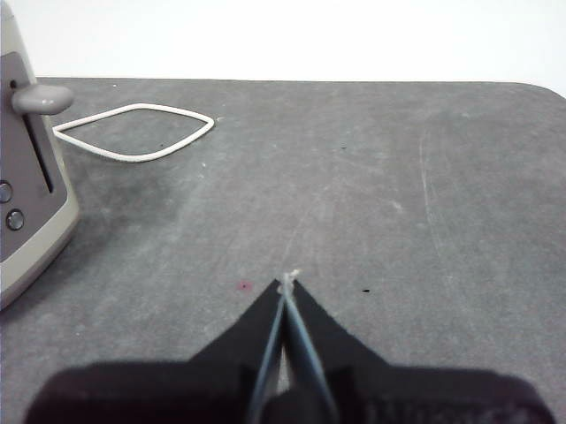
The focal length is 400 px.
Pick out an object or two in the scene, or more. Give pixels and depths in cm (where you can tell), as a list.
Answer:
- lever (42,98): 24.1 cm
- white cord (133,133)

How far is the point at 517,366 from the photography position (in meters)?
0.240

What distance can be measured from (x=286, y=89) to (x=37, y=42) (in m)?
0.447

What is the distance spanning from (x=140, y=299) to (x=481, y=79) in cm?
68.3

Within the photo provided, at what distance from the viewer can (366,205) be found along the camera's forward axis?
0.383m

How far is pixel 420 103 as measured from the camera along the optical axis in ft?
2.029

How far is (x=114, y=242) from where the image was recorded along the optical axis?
1.092 feet

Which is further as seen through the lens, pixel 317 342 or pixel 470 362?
pixel 470 362

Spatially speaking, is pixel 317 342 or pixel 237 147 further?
pixel 237 147

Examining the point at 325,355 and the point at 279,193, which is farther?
the point at 279,193

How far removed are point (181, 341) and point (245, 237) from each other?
4.38 inches

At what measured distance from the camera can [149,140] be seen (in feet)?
1.646

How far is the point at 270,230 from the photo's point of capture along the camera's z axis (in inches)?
13.72

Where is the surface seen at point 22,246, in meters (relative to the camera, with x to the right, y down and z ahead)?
(-0.174, 0.023, 0.261)

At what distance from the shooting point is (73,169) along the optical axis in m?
0.437

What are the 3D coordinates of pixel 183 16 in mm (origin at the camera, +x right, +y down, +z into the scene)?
(-178, -326, 672)

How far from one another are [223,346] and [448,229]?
30.7 cm

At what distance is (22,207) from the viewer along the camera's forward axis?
0.259m
